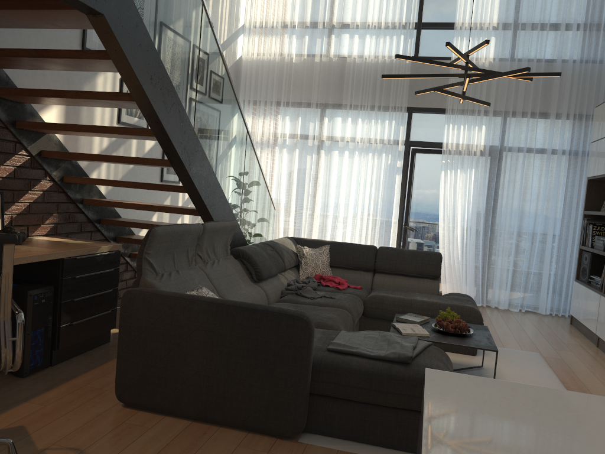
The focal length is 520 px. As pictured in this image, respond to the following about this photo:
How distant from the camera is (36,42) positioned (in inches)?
145

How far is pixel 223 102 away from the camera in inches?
161

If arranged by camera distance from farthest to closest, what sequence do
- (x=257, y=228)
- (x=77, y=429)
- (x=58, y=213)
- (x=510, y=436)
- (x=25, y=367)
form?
1. (x=257, y=228)
2. (x=58, y=213)
3. (x=25, y=367)
4. (x=77, y=429)
5. (x=510, y=436)

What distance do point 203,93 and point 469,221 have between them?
405 centimetres

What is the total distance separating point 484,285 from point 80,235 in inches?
186

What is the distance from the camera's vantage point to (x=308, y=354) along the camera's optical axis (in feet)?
8.45

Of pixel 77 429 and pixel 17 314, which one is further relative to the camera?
pixel 77 429

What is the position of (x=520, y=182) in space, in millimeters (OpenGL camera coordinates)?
(2684, 541, -6442)

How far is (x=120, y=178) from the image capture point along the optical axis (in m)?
4.83

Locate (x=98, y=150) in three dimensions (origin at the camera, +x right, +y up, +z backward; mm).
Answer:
(-1745, 654, -4480)

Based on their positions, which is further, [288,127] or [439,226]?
[288,127]

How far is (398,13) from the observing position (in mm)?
6712

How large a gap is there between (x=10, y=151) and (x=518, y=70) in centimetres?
336

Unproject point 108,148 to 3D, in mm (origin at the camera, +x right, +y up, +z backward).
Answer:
(-1709, 689, -4615)

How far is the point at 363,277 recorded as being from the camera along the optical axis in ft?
17.2

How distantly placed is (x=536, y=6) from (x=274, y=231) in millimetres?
4301

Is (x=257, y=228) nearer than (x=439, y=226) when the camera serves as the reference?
Yes

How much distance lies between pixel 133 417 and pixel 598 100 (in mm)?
6122

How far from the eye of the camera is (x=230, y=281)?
375cm

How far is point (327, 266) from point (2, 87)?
315 cm

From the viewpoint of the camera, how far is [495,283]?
6.54m

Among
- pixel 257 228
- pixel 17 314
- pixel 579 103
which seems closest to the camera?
pixel 17 314

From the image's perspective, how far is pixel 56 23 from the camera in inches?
111
